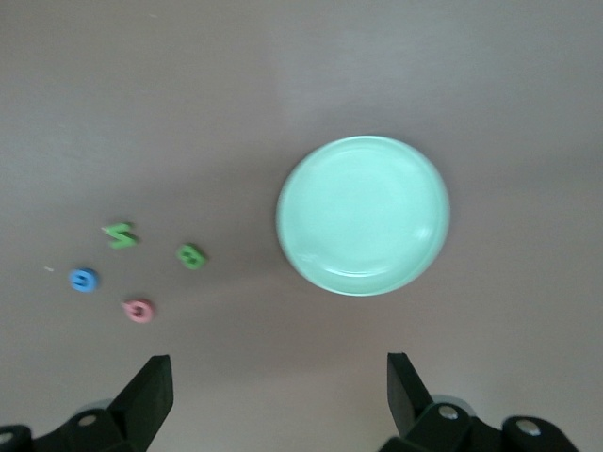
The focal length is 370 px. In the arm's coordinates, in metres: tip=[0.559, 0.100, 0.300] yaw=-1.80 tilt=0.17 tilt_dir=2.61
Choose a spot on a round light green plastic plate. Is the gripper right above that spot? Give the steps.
Round light green plastic plate: at (363, 214)
Where the gripper would land: (304, 209)
Offset right in the picture ≈ 0.072 m
Offset up in the picture ≈ -0.006 m
Picture right, in the arm's axes = (cos(yaw), sin(yaw)) = (cos(-1.80), sin(-1.80)) = (-0.227, -0.974)
Picture up, in the arm's axes = (-sin(yaw), cos(yaw)) = (0.974, -0.227)
Move = offset right * picture right + offset up * picture up = 0.072 * (-0.227, -0.974) + (-0.006) * (0.974, -0.227) = (-0.022, -0.069) m
Goal = tip + move = (0.559, 0.100) + (-0.022, -0.069) = (0.537, 0.031) m
Length of the move = sqrt((-0.022)^2 + (-0.069)^2) = 0.072 m
Lined up (within 0.02 m)? 0.072 >= 0.02, so no
